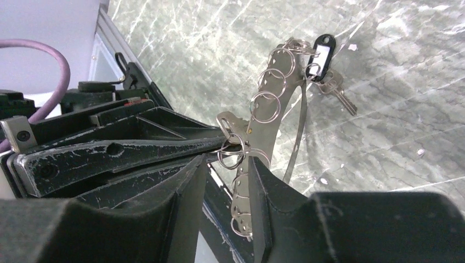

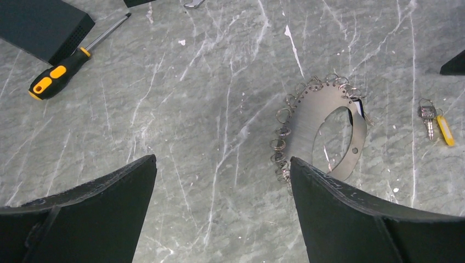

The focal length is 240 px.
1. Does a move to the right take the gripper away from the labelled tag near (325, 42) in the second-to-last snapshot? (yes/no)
no
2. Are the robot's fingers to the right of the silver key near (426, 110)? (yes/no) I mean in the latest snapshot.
no
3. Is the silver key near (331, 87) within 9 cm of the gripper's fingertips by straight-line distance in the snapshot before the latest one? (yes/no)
no
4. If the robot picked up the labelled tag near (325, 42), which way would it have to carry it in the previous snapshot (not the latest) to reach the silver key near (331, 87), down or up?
down
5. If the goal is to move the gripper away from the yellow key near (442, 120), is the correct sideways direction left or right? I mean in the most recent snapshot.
left
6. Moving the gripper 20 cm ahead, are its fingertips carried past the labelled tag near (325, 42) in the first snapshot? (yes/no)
yes
